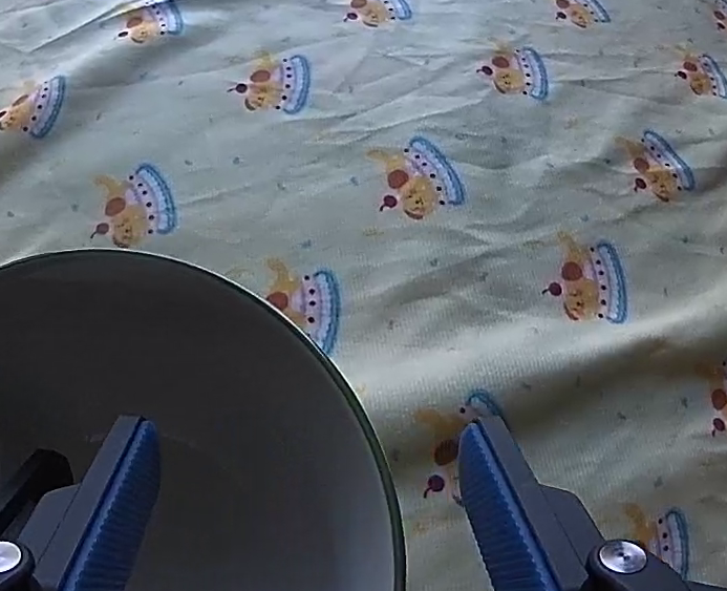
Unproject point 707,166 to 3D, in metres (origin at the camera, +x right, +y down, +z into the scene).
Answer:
(0.169, -0.061, 0.280)

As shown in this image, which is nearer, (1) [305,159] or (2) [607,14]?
(1) [305,159]

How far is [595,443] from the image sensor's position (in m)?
0.22

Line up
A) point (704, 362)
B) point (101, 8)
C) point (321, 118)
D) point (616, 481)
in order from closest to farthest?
point (616, 481), point (704, 362), point (321, 118), point (101, 8)

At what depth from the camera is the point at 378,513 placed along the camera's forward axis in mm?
110

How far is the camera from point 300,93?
28.1cm

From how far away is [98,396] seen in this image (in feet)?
0.45

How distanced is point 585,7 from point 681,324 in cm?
19.4

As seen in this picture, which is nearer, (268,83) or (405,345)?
(405,345)

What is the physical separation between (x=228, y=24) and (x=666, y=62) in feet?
0.78

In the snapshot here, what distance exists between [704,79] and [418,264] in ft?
0.69

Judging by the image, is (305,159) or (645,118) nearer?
(305,159)

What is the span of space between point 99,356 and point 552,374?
0.16 metres

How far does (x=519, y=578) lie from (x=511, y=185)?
205 mm

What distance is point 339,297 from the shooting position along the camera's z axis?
23.9 centimetres

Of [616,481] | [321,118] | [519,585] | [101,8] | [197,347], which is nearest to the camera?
[519,585]

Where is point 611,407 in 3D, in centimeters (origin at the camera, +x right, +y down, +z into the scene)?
(9.3, 4.2, 22.6)

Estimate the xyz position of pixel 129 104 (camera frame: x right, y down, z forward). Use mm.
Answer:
(-107, -88, 275)

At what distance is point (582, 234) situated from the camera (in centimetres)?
25.8

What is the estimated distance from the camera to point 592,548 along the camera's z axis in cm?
8.4

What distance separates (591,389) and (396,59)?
0.17m

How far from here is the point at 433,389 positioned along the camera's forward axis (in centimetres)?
22.2

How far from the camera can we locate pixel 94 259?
0.428ft
